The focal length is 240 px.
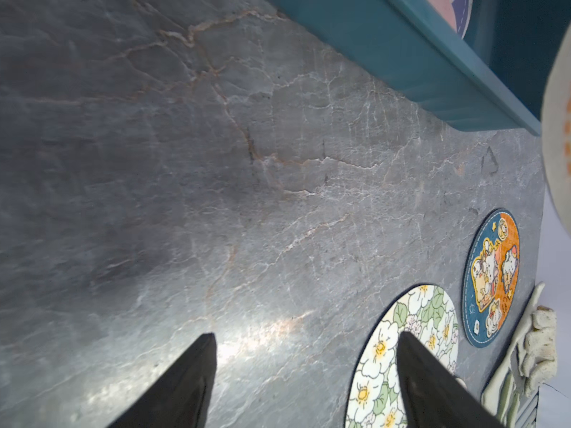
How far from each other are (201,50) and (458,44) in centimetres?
12.8

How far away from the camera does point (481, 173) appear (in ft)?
0.892

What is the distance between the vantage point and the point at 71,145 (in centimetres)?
10.3

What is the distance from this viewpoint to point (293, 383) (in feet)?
0.553

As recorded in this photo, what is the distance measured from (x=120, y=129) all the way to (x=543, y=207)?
591 mm

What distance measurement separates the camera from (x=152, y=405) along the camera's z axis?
0.064 m

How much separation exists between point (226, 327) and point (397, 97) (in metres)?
0.203

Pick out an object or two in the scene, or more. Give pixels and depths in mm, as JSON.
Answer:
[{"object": "grey tabletop", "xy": [177, 186], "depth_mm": 122}]

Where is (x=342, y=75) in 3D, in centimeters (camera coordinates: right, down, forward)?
(4.0, -9.0, 16.4)

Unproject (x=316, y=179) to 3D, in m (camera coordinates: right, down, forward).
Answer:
(0.021, -0.022, 0.161)

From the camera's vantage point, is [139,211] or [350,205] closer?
[139,211]

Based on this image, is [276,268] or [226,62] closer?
[226,62]

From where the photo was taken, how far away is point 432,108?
190 mm

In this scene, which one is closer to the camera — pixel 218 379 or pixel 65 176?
pixel 65 176

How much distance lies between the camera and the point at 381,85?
0.183 metres

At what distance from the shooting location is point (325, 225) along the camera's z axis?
0.554 feet

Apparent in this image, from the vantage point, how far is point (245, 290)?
0.145 m

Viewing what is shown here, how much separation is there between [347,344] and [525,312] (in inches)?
16.06
